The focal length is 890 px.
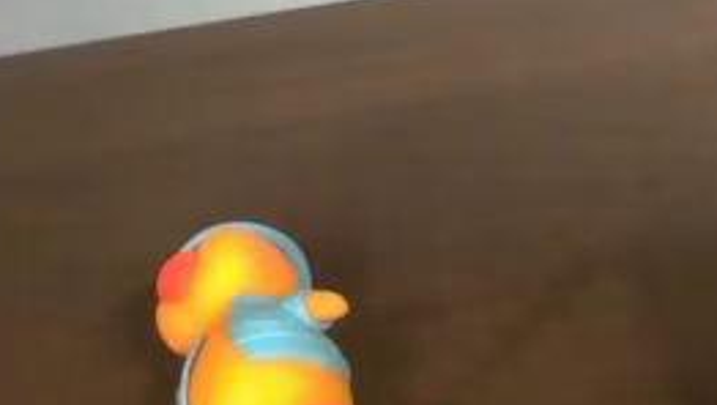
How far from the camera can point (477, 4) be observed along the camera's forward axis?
1.920ft

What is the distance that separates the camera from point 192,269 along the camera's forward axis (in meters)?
0.328

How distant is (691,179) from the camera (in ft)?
1.291

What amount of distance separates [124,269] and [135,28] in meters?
0.273

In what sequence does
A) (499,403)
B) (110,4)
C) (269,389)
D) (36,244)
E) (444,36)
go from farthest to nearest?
(110,4), (444,36), (36,244), (499,403), (269,389)

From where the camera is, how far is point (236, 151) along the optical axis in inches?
18.91

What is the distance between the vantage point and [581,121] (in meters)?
0.447

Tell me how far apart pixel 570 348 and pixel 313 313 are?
96mm

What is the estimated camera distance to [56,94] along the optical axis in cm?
57.1

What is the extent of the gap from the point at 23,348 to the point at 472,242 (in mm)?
189

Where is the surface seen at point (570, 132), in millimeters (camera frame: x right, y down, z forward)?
(108, -35, 442)

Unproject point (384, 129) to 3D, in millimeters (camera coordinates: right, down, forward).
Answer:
(15, -38, 471)

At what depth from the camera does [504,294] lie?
35.4 centimetres

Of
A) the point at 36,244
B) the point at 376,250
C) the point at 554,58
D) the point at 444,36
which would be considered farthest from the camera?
the point at 444,36

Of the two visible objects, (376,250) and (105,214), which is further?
(105,214)

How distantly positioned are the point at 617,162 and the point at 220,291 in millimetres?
201

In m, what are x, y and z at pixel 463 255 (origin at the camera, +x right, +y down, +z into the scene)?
(0.046, 0.023, 0.378)

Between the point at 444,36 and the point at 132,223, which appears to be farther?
the point at 444,36

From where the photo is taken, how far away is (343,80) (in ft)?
1.725

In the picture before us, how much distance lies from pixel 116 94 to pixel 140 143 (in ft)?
0.235

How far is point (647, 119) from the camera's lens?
0.439m

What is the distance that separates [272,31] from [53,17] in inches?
6.01
